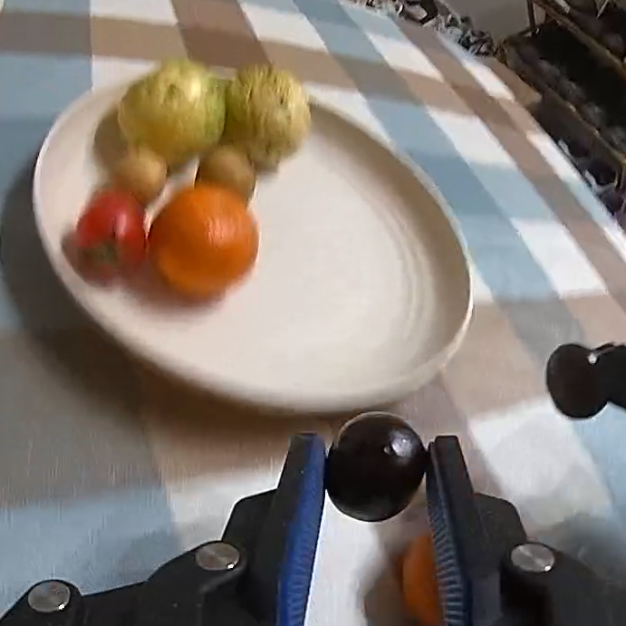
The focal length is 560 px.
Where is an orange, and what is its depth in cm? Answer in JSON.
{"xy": [206, 231], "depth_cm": 18.8}
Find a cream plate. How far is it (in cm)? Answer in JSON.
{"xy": [351, 309], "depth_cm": 24.6}
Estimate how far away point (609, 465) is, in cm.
26.6
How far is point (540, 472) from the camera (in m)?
0.240
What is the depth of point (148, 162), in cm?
20.8
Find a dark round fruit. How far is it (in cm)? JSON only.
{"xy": [377, 460], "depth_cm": 12.4}
